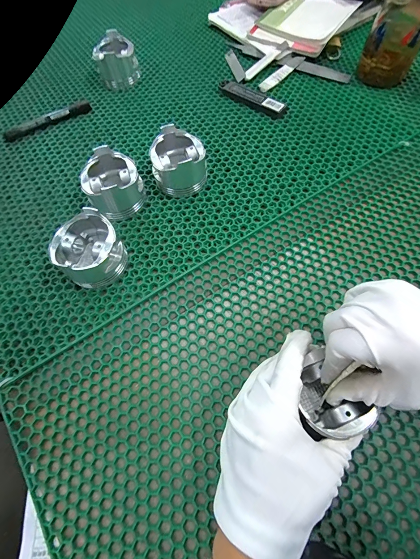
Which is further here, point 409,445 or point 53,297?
point 53,297

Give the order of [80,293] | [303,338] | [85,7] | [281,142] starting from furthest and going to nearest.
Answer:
[85,7] > [281,142] > [80,293] > [303,338]

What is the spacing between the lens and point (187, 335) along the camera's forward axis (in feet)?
0.997

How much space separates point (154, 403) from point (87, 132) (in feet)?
1.392

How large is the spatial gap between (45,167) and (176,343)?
13.35 inches

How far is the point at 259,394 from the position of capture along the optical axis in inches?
8.59

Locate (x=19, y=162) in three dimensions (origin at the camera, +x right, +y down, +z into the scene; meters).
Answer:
(-0.293, -0.180, 0.430)

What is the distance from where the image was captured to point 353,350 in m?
0.193

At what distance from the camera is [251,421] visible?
0.678 feet

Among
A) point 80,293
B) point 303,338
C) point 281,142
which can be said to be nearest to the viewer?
point 303,338

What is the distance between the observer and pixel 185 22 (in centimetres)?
60.1

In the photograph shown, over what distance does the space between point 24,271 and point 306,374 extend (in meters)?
0.342

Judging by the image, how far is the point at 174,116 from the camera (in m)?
0.460

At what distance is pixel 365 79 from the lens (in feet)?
1.522

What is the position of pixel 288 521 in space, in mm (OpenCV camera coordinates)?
(50, 156, 180)

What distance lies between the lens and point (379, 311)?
196mm

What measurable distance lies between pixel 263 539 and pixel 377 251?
308 mm

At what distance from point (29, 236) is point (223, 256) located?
257 mm

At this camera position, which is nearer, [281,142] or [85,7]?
[281,142]

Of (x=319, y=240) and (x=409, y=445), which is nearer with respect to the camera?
(x=409, y=445)

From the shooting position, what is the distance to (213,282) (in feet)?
1.077

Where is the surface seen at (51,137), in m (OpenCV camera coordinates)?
(-0.255, -0.228, 0.450)

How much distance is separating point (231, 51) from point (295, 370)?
22.87 inches
